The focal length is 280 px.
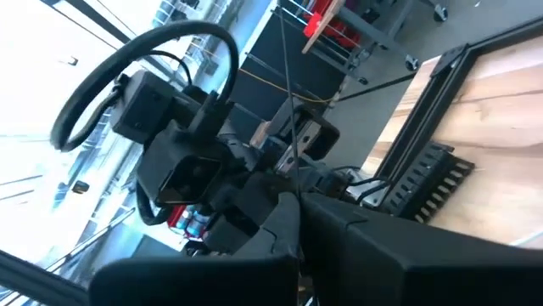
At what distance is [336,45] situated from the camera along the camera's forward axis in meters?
4.287

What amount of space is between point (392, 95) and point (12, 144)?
4.115 m

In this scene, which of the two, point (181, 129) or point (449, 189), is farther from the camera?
point (449, 189)

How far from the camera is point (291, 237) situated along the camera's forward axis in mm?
68

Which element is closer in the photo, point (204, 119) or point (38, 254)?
point (204, 119)

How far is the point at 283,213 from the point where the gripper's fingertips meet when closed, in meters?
0.027

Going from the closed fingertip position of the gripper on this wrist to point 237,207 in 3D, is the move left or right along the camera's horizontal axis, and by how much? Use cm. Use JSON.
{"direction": "left", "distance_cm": 3.8}

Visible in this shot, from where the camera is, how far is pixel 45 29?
103.09 inches

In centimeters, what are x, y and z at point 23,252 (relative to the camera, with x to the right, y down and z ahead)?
(-316.9, 124.1, 345.2)

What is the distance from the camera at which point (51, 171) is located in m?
3.554

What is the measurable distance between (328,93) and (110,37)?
334.4cm

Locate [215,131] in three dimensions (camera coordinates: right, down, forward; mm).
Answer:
(-43, -18, 208)

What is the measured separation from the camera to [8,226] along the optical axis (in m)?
3.183

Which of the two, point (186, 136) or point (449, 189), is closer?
point (186, 136)

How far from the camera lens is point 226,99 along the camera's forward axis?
200 mm

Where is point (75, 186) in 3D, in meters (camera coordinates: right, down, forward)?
(-2.824, 0.451, 3.878)

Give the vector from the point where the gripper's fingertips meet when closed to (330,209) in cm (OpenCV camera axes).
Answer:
(0.5, -0.3, -3.3)

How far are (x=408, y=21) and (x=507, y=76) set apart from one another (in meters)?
3.891

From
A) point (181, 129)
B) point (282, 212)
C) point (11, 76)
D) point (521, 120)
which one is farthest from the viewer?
point (11, 76)

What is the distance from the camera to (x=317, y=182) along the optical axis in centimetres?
47.6

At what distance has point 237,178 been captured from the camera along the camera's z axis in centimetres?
21.5

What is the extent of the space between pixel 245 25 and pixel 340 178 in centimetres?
480.7

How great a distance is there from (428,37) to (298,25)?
7.033 ft

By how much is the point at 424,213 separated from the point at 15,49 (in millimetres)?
3438

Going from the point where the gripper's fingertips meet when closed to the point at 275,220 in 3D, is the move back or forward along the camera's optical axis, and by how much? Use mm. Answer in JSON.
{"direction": "back", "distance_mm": 31}

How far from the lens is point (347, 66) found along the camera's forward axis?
14.328 feet

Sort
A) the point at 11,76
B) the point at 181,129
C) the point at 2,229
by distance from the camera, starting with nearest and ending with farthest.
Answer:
the point at 181,129 → the point at 11,76 → the point at 2,229
